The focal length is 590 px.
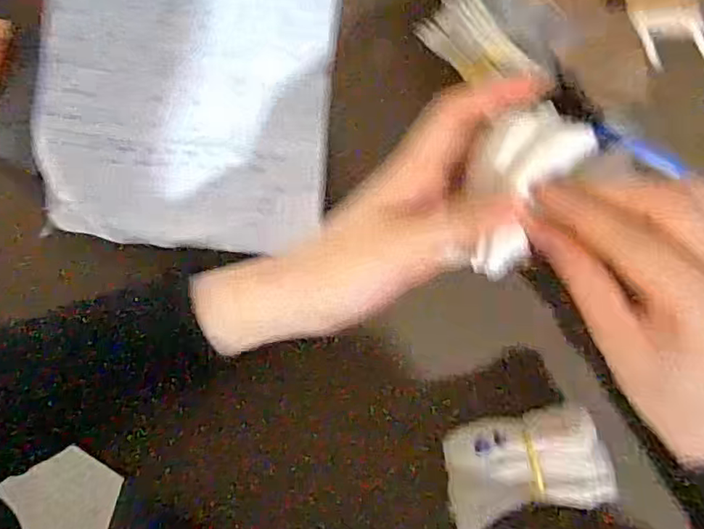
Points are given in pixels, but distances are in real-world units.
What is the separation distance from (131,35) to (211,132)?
77 mm

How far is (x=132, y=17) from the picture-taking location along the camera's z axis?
322 millimetres

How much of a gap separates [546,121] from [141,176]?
21.7cm

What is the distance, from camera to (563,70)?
0.337 m

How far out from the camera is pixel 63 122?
0.314 metres

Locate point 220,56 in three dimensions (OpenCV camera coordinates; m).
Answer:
(-0.080, -0.127, 0.338)

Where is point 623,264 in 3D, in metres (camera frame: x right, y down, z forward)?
(0.108, -0.002, 0.259)

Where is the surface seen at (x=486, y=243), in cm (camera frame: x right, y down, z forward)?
(5.9, -1.1, 27.9)

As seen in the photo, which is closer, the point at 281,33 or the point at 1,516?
the point at 1,516

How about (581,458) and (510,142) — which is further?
(581,458)

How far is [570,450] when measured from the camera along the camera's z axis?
316 mm

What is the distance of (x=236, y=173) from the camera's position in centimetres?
33.6

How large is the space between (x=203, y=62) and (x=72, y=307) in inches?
6.48

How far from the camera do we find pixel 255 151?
339 millimetres

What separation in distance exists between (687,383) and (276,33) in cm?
26.8

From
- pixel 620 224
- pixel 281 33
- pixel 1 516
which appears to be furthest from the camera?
pixel 281 33

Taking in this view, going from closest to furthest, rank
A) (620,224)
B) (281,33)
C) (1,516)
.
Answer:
1. (620,224)
2. (1,516)
3. (281,33)

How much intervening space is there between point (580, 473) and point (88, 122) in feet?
1.043

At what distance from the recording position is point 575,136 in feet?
0.878

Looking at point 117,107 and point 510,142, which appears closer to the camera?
point 510,142

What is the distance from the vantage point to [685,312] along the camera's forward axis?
25.1 centimetres

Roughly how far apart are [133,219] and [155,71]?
9.1 centimetres

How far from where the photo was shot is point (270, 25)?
339 millimetres
